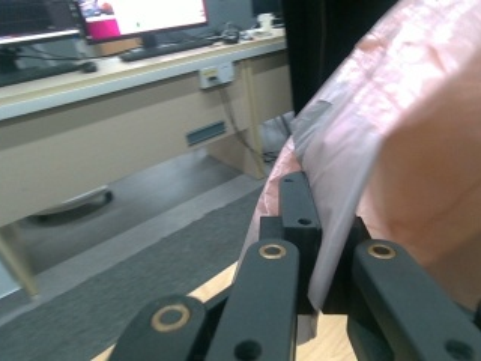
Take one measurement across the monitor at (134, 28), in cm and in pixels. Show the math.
Real size: about 49.7 cm
Opposite edges: (83, 28), (191, 28)
Size in the image = 191 - 83 = 108 px
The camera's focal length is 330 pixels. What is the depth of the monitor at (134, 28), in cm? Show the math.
Distance = focal length * real size / size in the image = 330 * 49.7 / 108 = 151.9 cm
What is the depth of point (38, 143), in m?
1.12
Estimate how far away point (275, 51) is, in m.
1.64
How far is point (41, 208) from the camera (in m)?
1.21
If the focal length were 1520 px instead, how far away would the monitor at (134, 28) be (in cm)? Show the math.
Distance = focal length * real size / size in the image = 1520 * 49.7 / 108 = 699.5 cm
